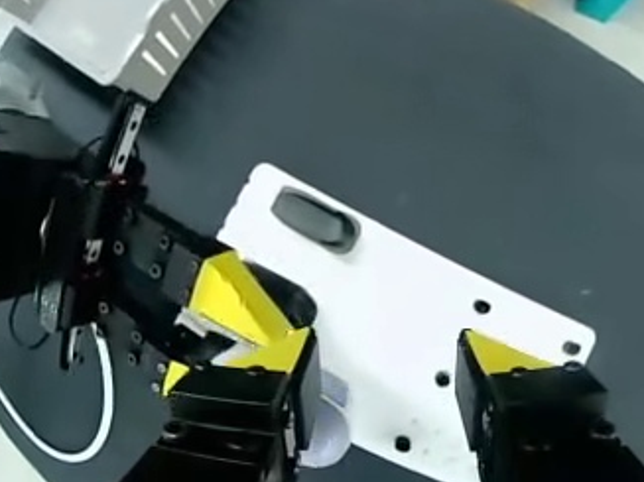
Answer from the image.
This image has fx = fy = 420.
depth reading for the spot at pixel x=97, y=181:
146 mm.
depth reading for the spot at pixel x=91, y=203:
145 mm.
depth reading for the spot at pixel x=134, y=113:
150 mm.
